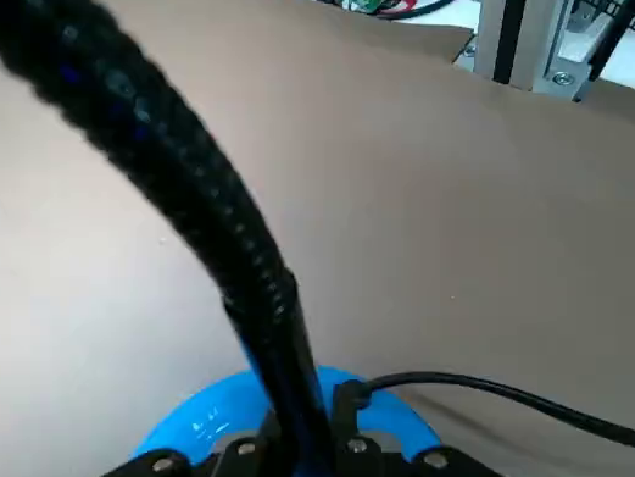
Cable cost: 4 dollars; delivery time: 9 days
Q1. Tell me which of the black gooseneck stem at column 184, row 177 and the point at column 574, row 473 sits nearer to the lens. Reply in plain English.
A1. The closer one is the black gooseneck stem at column 184, row 177.

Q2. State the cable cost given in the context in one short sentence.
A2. The cable cost is 4 dollars.

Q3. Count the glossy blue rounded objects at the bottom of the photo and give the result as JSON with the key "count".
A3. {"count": 1}

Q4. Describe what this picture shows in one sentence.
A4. A thick black ribbed tube curves down to a black bracket over a glossy blue rounded object, with a plain beige-grey surface behind it and part of a metal frame and some wiring at the top.

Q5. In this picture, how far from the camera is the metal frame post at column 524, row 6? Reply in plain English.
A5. 230 mm.

